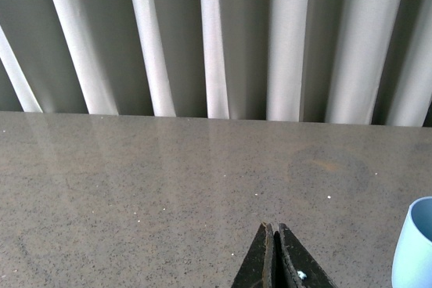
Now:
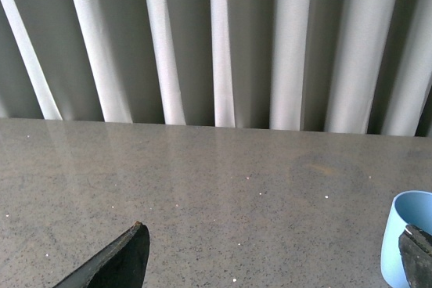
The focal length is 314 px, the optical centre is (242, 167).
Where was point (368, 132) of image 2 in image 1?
[372, 123]
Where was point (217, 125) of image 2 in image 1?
[210, 116]
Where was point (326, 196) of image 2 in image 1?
[329, 196]
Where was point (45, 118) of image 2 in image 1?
[24, 110]
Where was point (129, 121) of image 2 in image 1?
[115, 113]
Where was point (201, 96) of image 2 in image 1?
[192, 85]
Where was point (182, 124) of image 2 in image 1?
[172, 115]
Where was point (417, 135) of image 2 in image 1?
[425, 124]
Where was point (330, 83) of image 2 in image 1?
[332, 69]
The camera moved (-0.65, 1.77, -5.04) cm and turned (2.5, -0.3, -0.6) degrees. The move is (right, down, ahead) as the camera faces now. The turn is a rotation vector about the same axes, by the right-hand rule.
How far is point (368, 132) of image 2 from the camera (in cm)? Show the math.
Match in image 1: (372, 123)
Lens distortion: small
Without the rotation = (372, 123) rotated by (-2.5, 0.3, 0.6) degrees = (374, 138)
Disparity in x = 374 - 368 = 6 px, too small to triangulate
Estimated depth: about 76.7 cm
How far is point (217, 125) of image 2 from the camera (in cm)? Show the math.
Match in image 1: (210, 116)
Lens distortion: small
Without the rotation = (210, 116) rotated by (-2.5, 0.3, 0.6) degrees = (212, 130)
Disparity in x = 212 - 217 = -5 px, too small to triangulate
Estimated depth: about 75.4 cm
